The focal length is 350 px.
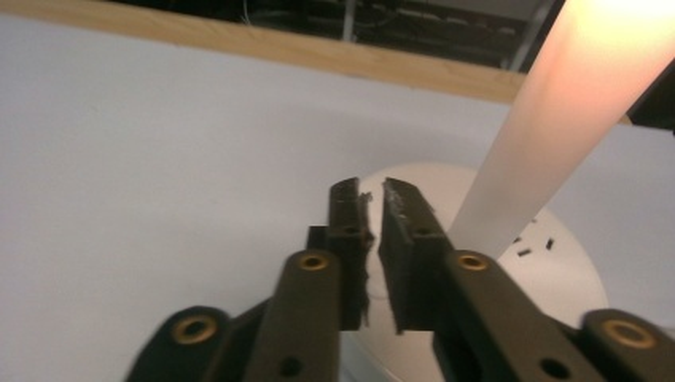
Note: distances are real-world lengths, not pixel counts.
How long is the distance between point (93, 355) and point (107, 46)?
255 mm

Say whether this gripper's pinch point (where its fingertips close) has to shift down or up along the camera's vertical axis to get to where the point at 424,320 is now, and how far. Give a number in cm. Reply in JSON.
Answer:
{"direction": "down", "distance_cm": 2.3}

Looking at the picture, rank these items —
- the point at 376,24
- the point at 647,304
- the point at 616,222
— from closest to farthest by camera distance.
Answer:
the point at 647,304
the point at 616,222
the point at 376,24

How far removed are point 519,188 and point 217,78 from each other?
9.37 inches

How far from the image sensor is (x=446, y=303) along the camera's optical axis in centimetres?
7.1

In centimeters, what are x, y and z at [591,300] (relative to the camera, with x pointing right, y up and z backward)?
(9.9, -4.3, -13.4)

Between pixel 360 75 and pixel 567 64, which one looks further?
pixel 360 75

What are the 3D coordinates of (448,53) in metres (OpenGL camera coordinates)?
(0.542, 0.670, -1.681)

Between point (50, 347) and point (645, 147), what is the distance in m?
0.377

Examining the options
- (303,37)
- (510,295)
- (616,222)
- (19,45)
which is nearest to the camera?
(510,295)

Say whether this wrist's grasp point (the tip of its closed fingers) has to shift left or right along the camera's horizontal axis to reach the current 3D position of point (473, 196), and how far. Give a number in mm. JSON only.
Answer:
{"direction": "right", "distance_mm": 36}

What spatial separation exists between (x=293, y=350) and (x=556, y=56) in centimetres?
8.1

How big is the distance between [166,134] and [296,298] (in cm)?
19.7

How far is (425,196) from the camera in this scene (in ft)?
0.531

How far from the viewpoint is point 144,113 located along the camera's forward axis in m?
0.232

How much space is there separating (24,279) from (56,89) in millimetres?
153

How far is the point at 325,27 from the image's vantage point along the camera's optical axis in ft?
5.616

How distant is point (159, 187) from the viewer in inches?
7.53

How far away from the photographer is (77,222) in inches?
6.77

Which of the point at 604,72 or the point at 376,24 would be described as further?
the point at 376,24

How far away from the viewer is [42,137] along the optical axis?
0.209m

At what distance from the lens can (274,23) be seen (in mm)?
1697

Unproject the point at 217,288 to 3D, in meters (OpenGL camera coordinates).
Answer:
(-0.054, -0.044, -0.156)

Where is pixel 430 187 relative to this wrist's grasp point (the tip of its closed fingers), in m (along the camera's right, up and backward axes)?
(0.036, 0.008, -0.054)

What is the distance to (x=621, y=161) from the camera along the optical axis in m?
0.245

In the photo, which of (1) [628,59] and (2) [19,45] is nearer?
(1) [628,59]

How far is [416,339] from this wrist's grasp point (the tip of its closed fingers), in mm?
49
